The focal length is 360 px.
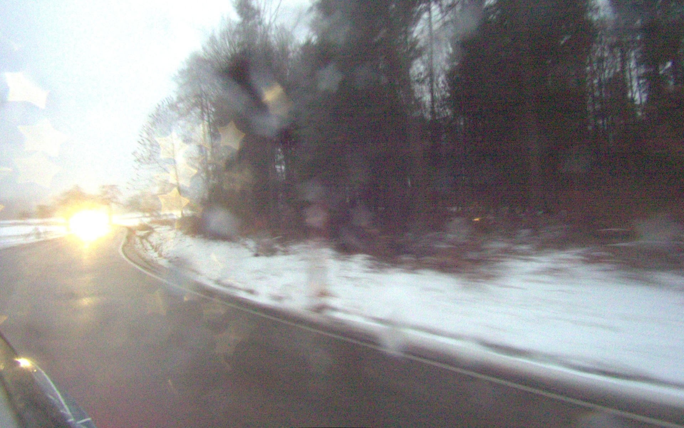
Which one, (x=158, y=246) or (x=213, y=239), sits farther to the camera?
(x=213, y=239)

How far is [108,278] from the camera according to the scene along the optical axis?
981cm

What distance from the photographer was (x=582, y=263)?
9.01 meters

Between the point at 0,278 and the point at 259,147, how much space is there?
16.6m

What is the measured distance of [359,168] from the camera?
14.0m

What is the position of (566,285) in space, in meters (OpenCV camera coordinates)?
(4.46, 1.38, 6.91)

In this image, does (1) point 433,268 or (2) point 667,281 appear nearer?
(2) point 667,281

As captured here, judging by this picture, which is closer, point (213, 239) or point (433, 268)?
point (433, 268)

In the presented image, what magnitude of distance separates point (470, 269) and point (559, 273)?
90.5 inches

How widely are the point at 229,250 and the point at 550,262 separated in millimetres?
12313

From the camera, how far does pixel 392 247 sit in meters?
12.9

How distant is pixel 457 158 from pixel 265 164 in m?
12.8

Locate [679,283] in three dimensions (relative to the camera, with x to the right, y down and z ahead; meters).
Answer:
(6.52, 1.30, 6.75)

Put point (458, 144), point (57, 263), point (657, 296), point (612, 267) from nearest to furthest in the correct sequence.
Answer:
point (657, 296), point (612, 267), point (57, 263), point (458, 144)

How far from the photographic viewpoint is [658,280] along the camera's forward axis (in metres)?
6.72

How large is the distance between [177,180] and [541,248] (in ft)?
106

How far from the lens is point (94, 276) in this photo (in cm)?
1012

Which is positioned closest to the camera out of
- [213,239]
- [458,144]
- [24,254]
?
[24,254]

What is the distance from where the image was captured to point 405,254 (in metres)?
12.7

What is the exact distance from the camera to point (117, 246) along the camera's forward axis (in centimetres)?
2062

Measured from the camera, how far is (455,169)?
2302 centimetres

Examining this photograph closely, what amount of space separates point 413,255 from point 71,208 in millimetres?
75376

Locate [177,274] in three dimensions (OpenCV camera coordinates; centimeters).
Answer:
(-539, 201, 1203)
